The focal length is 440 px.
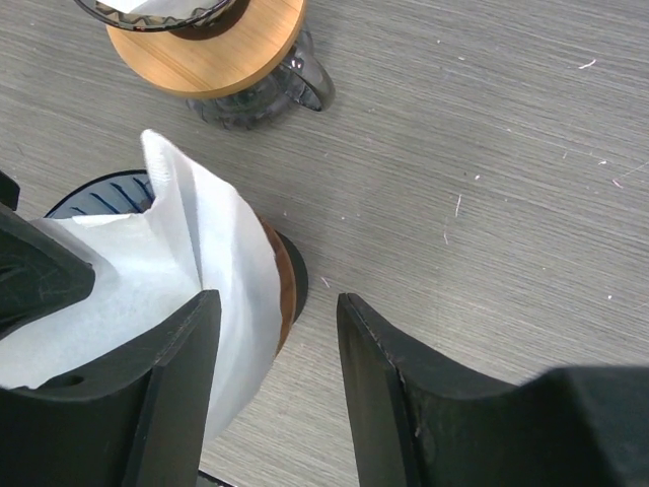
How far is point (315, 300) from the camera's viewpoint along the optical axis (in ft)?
1.111

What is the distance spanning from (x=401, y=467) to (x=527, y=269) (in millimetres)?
294

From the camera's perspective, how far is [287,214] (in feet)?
1.125

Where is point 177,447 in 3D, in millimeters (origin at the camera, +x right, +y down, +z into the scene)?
(-31, 43, 89)

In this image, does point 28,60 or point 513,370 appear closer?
point 513,370

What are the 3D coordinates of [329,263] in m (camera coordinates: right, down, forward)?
(0.003, 0.015, 0.340)

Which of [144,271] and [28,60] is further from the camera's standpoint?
[28,60]

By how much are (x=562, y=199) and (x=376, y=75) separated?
0.164 meters

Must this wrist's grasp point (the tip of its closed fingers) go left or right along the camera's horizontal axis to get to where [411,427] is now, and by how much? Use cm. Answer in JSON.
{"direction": "right", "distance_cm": 2.9}

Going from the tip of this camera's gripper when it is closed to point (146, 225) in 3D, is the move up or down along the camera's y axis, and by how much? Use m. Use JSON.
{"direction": "up", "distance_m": 0.026}

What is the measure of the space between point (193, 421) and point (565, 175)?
1.057 ft

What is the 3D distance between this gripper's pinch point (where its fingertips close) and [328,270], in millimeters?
192

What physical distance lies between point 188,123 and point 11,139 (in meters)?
0.162

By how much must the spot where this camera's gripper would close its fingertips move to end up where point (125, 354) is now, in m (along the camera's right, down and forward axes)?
(-0.024, 0.003, -0.062)

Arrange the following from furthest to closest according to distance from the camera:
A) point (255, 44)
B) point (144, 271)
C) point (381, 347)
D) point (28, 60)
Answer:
point (28, 60) > point (255, 44) > point (144, 271) > point (381, 347)

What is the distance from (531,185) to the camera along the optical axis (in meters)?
0.335

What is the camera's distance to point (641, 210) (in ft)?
1.082

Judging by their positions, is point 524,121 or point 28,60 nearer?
point 524,121

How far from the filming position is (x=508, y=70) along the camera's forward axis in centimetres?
33.9

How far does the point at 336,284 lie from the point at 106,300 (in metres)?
0.209

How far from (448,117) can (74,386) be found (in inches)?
12.81

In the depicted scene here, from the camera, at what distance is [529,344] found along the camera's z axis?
33.0 centimetres

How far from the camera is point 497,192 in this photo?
336 mm

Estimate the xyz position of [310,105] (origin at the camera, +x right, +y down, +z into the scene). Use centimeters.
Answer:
(-1.0, -9.9, 31.5)

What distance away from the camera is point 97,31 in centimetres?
35.8

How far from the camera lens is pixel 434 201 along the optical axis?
1.108ft

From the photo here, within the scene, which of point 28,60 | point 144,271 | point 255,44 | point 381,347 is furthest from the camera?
point 28,60
